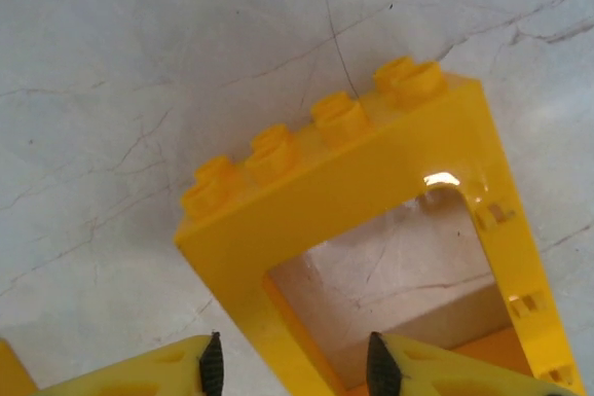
> Follow the gripper's pointing line: does it get within 0.03 m of the yellow lego at (419, 134)? Write 1 for yes and 0 for no.
0
